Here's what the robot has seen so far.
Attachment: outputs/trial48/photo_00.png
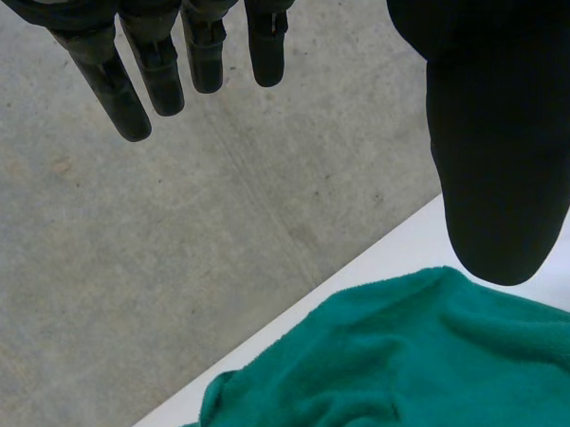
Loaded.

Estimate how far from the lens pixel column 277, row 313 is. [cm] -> 68.7 cm.
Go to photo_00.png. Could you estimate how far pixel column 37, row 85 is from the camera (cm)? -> 55.6 cm.
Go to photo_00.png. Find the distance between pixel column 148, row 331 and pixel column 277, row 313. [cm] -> 22.7 cm.
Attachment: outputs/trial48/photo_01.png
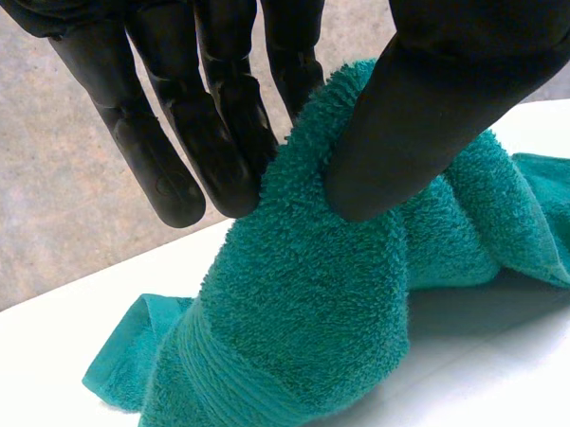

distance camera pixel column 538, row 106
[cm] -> 82.5 cm.
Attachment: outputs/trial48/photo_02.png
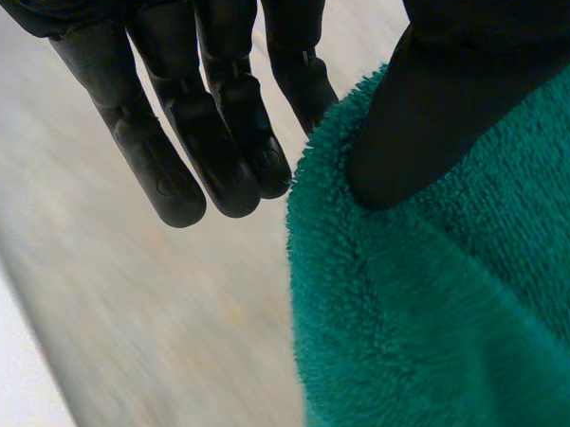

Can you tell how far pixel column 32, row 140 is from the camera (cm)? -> 64.6 cm.
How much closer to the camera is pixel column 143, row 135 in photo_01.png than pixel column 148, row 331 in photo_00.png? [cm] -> 49.0 cm.
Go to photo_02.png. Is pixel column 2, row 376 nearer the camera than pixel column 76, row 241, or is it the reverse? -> Pixel column 2, row 376.
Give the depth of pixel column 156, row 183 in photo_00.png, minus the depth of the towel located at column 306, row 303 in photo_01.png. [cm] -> 46.4 cm.
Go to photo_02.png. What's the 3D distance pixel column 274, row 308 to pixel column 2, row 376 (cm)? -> 35.8 cm.
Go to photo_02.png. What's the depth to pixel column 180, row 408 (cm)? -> 51.7 cm.
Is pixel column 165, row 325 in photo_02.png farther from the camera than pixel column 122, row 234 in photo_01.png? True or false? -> False.
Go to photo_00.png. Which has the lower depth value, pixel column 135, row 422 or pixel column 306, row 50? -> Pixel column 135, row 422.
